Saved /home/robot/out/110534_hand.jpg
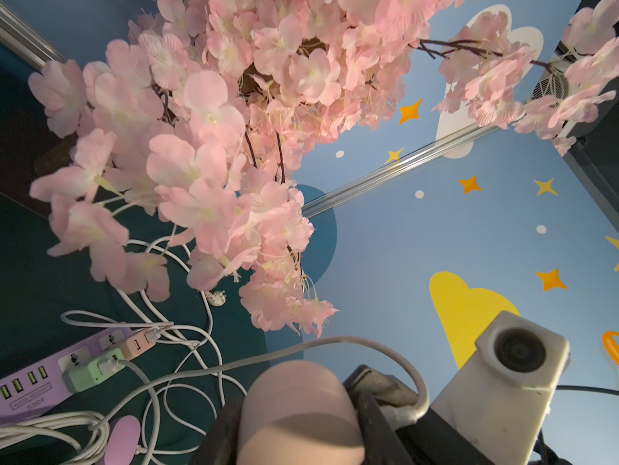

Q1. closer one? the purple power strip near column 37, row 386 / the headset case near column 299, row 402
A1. the headset case

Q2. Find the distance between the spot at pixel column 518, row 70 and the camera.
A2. 275 millimetres

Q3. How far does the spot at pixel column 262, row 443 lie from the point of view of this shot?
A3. 68 millimetres

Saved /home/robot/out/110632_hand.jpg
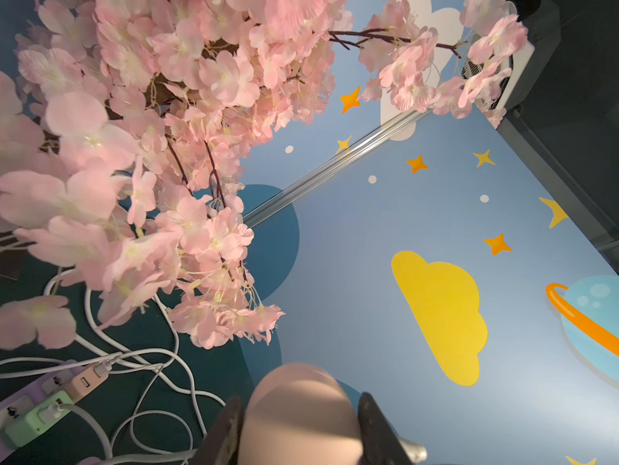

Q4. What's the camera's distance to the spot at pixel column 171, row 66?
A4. 241 millimetres

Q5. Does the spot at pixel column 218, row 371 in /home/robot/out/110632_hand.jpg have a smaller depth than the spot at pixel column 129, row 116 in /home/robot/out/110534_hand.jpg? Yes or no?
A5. no

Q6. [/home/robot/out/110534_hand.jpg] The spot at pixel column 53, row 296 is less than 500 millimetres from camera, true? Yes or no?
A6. yes

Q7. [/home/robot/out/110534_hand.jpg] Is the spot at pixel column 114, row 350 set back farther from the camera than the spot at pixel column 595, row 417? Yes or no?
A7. no

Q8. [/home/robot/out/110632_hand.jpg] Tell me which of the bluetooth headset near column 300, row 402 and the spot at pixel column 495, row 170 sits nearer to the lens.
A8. the bluetooth headset near column 300, row 402

